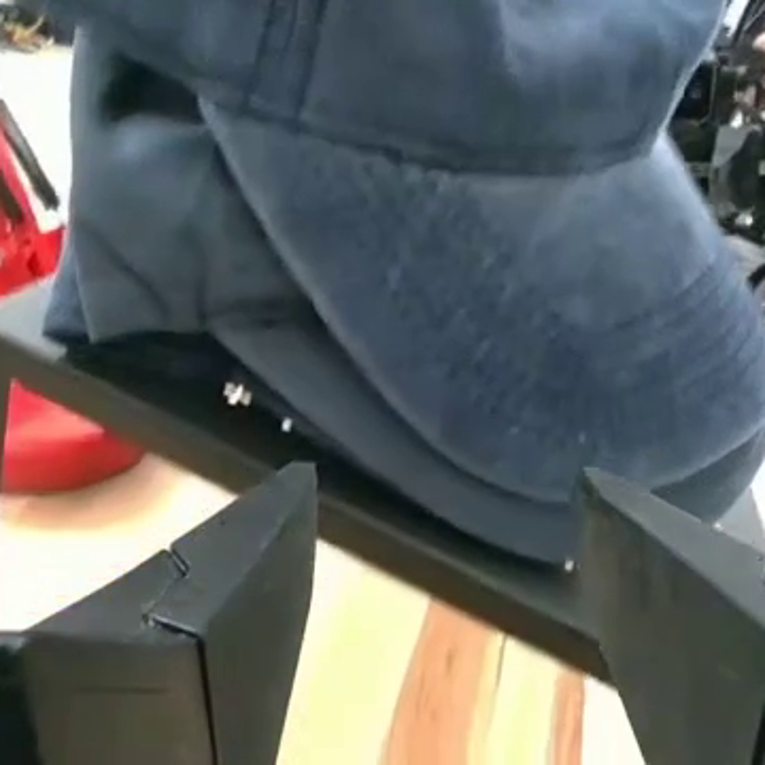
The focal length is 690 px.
Q: Based on the wrist camera image, which vertical direction must the end effector shift to point directly at the blue cap?
Up
